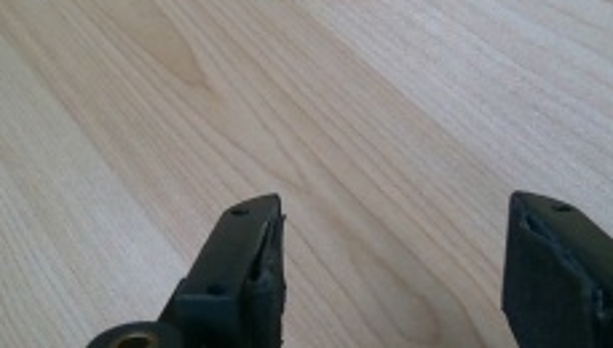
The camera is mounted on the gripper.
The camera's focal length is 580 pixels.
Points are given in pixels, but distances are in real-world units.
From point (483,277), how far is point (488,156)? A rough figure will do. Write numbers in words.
three centimetres
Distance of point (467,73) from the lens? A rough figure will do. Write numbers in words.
sixteen centimetres
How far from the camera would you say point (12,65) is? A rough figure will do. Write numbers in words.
twenty-two centimetres
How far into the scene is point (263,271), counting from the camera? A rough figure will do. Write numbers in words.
eight centimetres
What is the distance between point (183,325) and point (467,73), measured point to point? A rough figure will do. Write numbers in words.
eleven centimetres
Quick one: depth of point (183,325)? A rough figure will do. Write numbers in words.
seven centimetres
